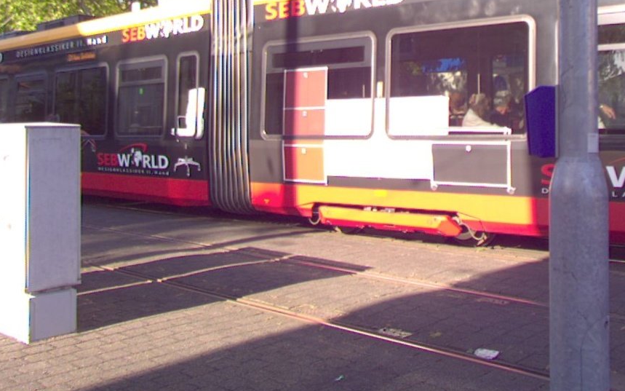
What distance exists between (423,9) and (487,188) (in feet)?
6.85

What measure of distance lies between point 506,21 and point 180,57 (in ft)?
17.9

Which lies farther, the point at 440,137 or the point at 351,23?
the point at 351,23

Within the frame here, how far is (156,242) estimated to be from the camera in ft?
38.4

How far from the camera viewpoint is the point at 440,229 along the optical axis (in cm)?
803

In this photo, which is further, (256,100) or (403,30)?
(256,100)

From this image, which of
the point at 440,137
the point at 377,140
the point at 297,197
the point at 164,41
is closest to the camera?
the point at 440,137

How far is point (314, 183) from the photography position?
9.20 metres

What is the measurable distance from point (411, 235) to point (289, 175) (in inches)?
69.5

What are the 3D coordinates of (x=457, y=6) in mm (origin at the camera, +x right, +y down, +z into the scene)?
(1611, -2036, 7816)

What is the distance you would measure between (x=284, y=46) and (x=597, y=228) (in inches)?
180

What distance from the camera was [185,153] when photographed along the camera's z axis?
10899 millimetres

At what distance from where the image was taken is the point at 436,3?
795 cm

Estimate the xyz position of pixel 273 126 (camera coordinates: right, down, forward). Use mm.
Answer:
(-508, -905, 9807)

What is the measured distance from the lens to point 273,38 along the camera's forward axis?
9.71 m

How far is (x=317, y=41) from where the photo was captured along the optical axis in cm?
899

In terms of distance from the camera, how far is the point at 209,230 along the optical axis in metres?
10.2

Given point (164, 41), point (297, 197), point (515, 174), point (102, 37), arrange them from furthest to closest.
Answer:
point (102, 37) → point (164, 41) → point (297, 197) → point (515, 174)

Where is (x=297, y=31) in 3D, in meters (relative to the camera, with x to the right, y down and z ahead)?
(-0.18, -2.07, 9.35)

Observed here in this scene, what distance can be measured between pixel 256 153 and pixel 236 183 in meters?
0.55

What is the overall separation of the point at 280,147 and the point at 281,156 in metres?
0.11

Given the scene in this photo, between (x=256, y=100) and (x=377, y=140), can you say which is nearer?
(x=377, y=140)

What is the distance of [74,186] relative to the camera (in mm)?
5111
